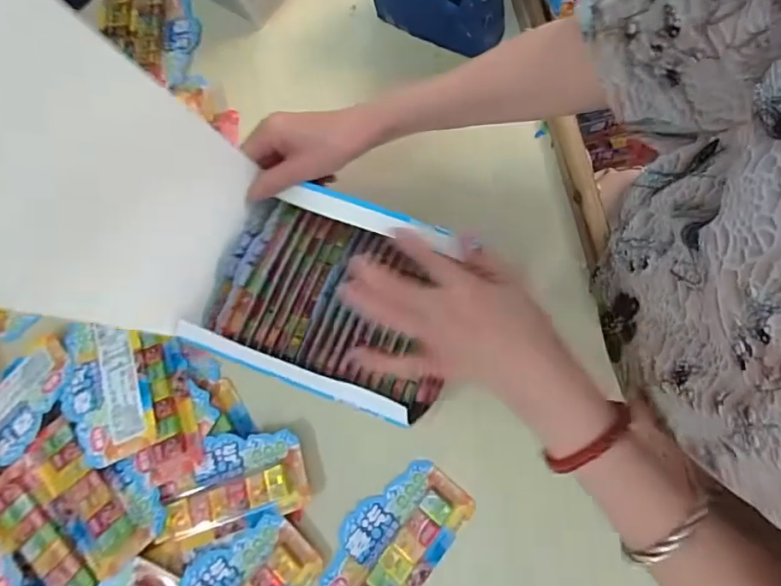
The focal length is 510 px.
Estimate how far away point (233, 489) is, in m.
0.423
